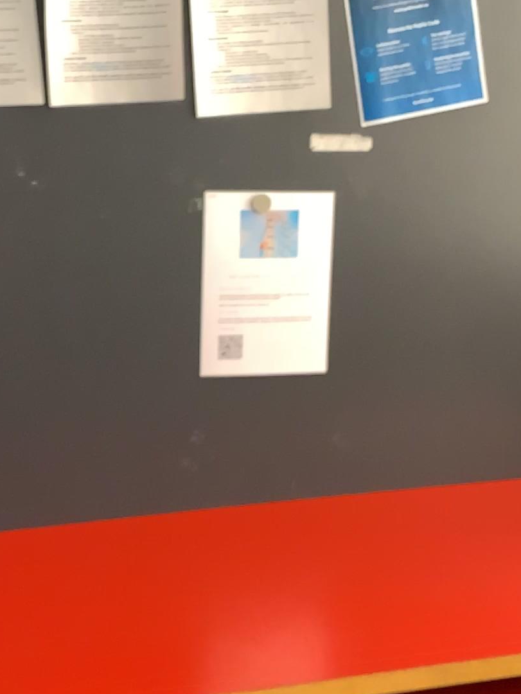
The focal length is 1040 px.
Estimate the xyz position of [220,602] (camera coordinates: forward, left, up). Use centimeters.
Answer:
(143, 6, -35)

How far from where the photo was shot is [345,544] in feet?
5.25

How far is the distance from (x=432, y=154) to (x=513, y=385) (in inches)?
16.9

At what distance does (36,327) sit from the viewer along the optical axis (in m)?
1.58

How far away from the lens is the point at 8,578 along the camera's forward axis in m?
1.49

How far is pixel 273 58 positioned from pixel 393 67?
20 centimetres

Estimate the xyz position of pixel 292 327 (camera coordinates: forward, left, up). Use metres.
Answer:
(1.67, -0.05, 0.03)

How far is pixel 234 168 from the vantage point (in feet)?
5.24

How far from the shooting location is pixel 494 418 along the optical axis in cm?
181

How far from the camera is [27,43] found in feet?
4.82

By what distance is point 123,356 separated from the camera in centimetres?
162

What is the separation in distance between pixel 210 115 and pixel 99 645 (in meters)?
0.77

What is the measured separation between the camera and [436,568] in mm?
1530

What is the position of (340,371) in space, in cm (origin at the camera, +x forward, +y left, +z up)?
(171, -13, -4)

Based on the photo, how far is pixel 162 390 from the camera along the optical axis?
1.65 m

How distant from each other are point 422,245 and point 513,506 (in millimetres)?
449
